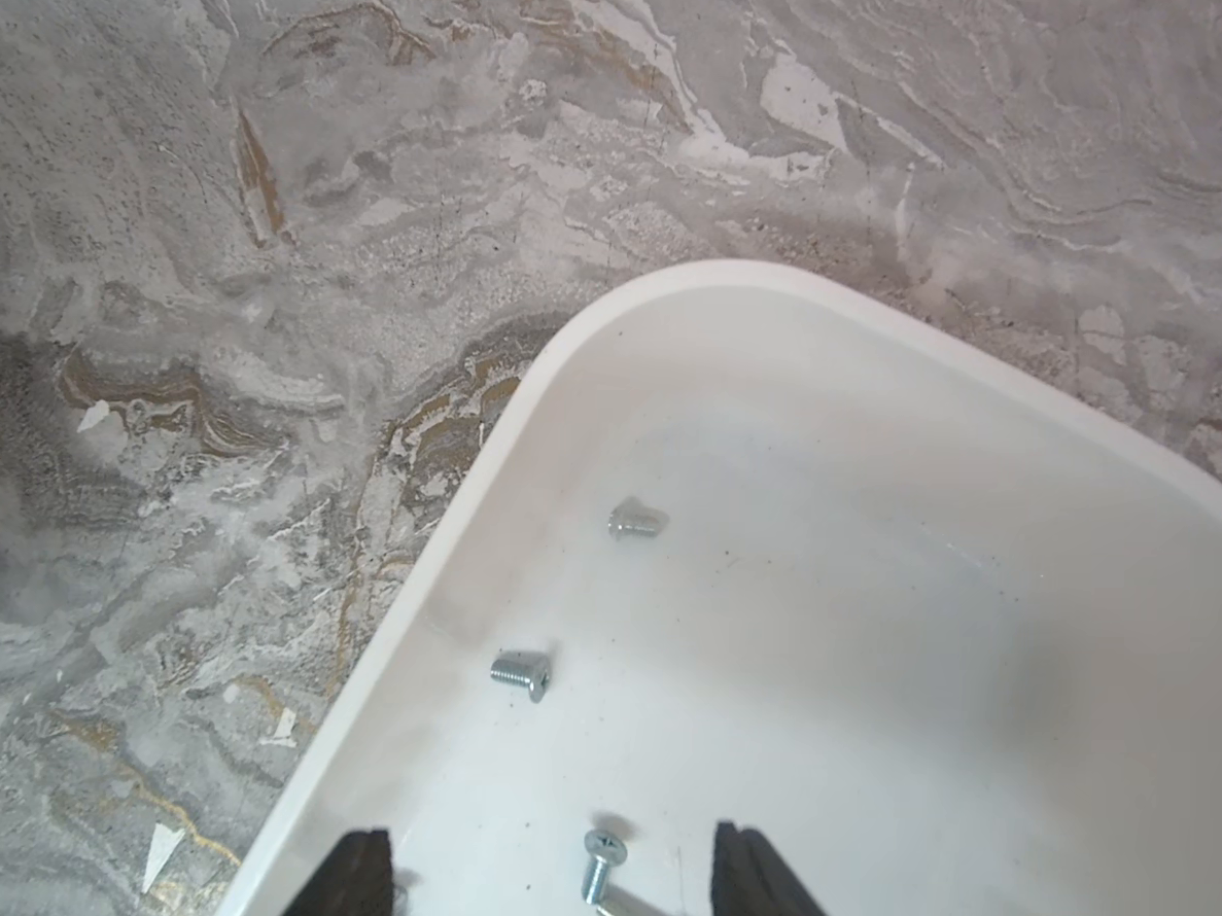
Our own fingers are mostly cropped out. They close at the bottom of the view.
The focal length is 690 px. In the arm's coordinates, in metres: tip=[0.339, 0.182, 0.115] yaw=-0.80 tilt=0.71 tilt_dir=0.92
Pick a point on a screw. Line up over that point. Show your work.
Screw: pixel (607, 851)
Spot straight below the gripper: (608, 753)
Gap right in the picture ≈ 0.000 m
Gap up in the picture ≈ -0.023 m
Picture right, in the arm's axes = (cos(yaw), sin(yaw)) = (cos(-0.80), sin(-0.80)) = (0.697, -0.717)
Picture up, in the arm's axes = (-sin(yaw), cos(yaw)) = (0.717, 0.697)
Move = gap right × picture right + gap up × picture up = 0.000 × (0.697, -0.717) + (-0.023) × (0.717, 0.697) = (-0.016, -0.016) m
Target = tip + move = (0.339, 0.182) + (-0.016, -0.016) = (0.323, 0.166) m
Distance to move = √((-0.016)² + (-0.016)²) = 0.023 m
Already lined up (within 0.02 m)? 0.023 ≥ 0.02, so no
